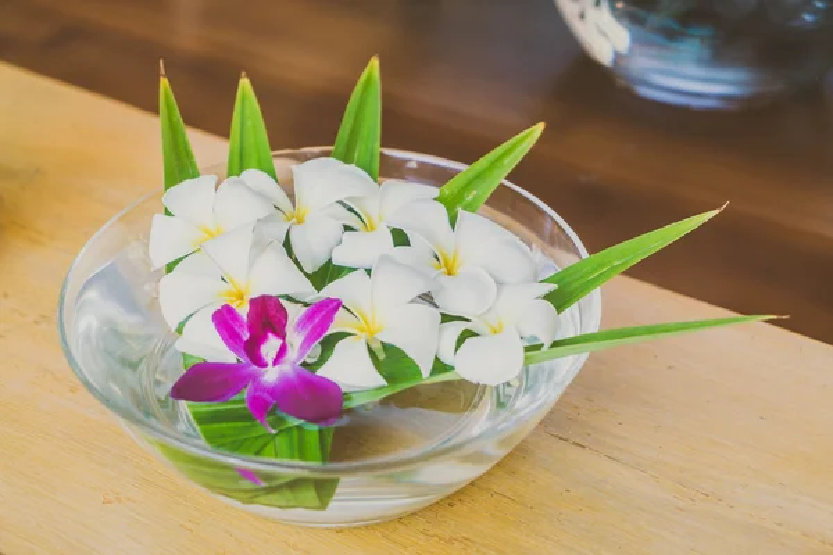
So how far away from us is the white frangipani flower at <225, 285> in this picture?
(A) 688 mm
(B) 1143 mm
(A) 688 mm

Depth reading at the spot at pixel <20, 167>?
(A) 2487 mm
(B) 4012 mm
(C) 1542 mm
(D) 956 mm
(D) 956 mm

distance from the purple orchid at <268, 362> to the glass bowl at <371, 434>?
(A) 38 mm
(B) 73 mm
(B) 73 mm

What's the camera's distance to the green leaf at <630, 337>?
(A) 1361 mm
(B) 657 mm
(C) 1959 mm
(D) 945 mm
(B) 657 mm

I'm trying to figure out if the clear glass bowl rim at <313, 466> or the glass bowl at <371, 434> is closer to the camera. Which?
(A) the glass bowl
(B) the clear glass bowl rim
(B) the clear glass bowl rim

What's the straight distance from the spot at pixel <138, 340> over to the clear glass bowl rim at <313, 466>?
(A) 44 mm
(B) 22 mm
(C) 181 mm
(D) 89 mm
(C) 181 mm

